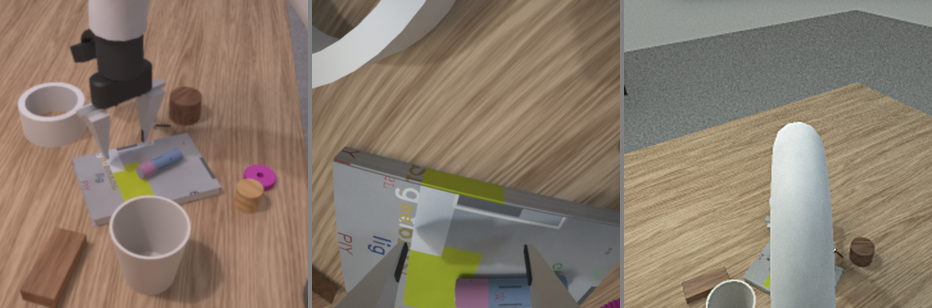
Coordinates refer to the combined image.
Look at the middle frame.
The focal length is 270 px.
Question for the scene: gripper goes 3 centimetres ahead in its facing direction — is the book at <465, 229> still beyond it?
no
